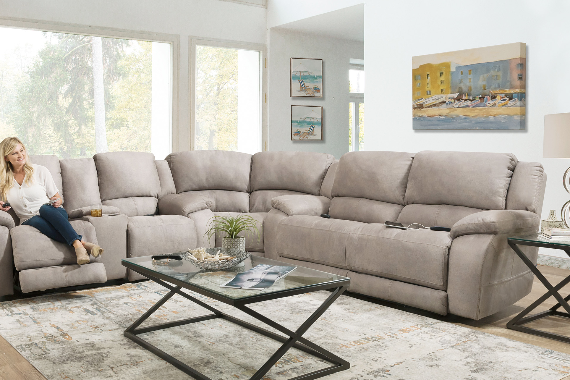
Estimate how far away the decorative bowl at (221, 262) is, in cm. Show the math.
Edge pixels: (180, 254), (249, 257)
Actual size ≈ 35.1 cm
Apparent size = √((249 - 180)² + (257 - 254)²) = 69 px
Focal length ≈ 550 px
Distance from the camera = focal length · actual size / apparent size = 550 · 35.1 / 69 = 279.8 cm
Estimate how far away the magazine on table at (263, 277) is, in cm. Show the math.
Edge pixels: (220, 285), (296, 266)
Actual size ≈ 36.7 cm
Apparent size = √((296 - 220)² + (285 - 266)²) = 78 px
Distance from the camera = focal length · actual size / apparent size = 550 · 36.7 / 78 = 258.8 cm
